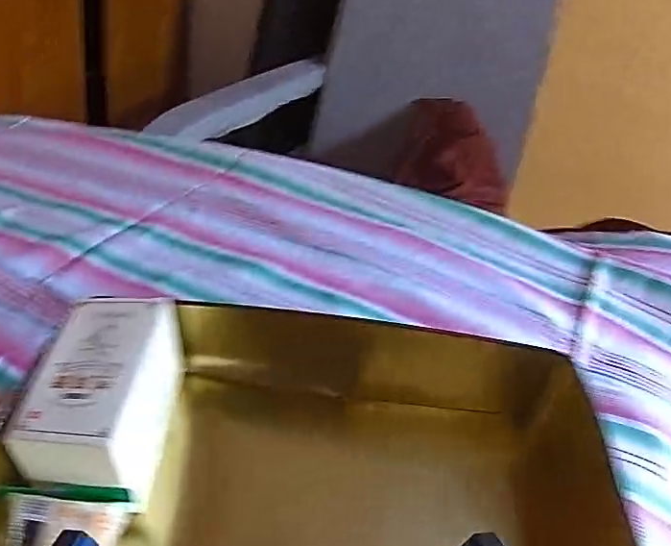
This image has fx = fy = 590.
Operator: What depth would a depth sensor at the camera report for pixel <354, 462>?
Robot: ~11.6 inches
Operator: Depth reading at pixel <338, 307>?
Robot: ~16.0 inches
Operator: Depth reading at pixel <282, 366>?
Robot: ~13.0 inches
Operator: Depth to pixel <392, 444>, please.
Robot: ~12.1 inches
